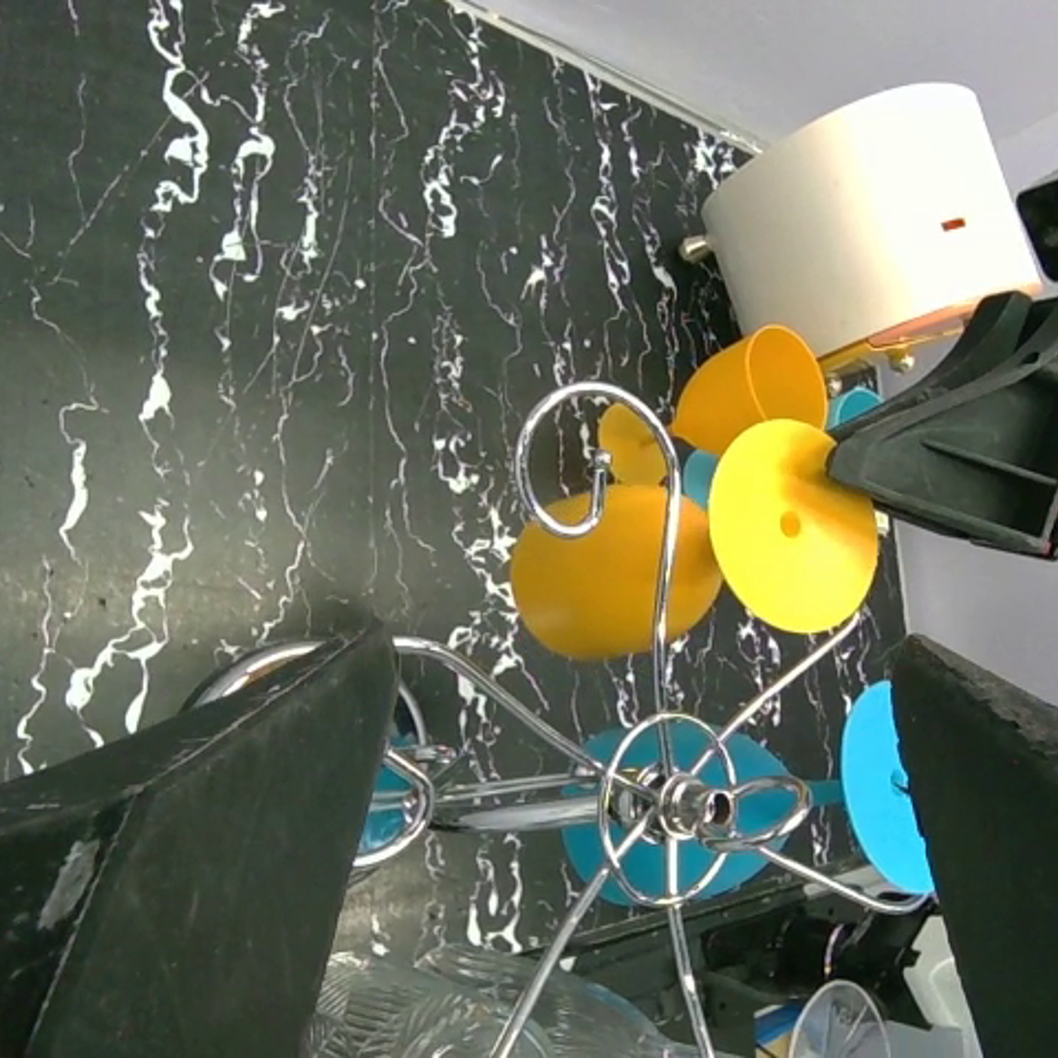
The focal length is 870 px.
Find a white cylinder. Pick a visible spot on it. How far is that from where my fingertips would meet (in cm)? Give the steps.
Where the fingertips would meet: pixel (639, 645), depth ~ 14.9 cm
White cylinder: pixel (873, 221), depth ~ 62.3 cm
Forward = object depth - fingertip depth = 62.3 - 14.9 = 47.4 cm
Right of the fingertips ~ 16.4 cm
Down from the fingertips ~ -24.6 cm
Total distance = sqrt(forward**2 + right**2 + down**2) = sqrt(47.4**2 + 16.4**2 + (-24.6)**2) = 55.9 cm
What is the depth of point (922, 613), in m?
0.95
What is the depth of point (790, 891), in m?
0.73
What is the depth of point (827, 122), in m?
0.63
